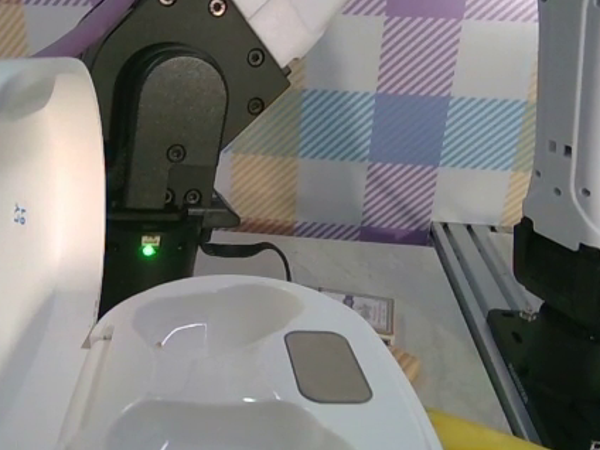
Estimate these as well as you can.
What's the camera depth reading for pixel (x=13, y=20) in millimeters? No need to be exact. Tell me briefly. Depth: 657 mm.
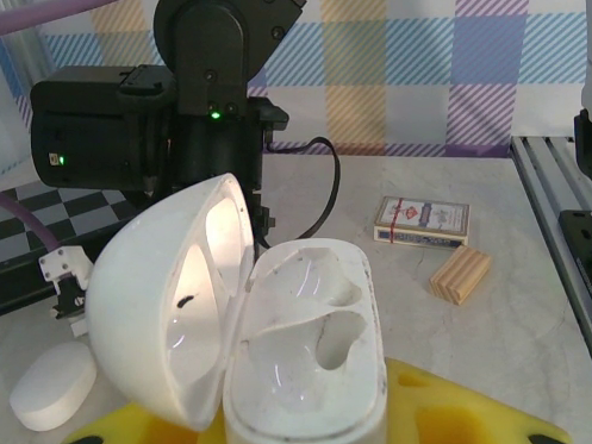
What's the camera depth reading for pixel (x=243, y=56) in millimeters? No need to be exact. Tell me briefly. Depth: 221 mm.
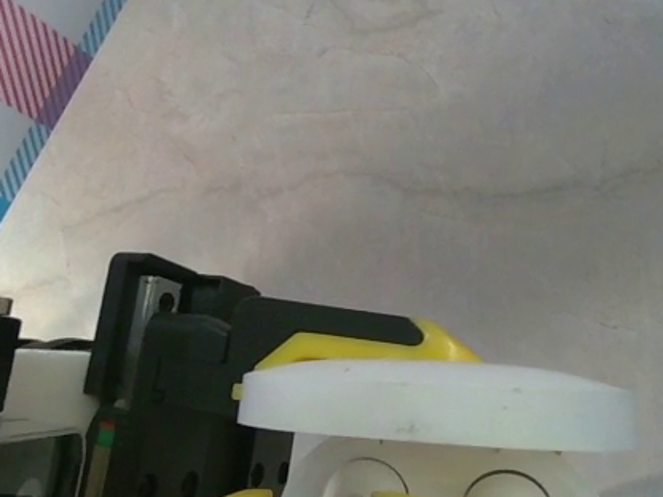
What's the camera depth reading for pixel (x=459, y=97) in millimeters? No need to be exact. Tell me briefly. Depth: 384 mm.
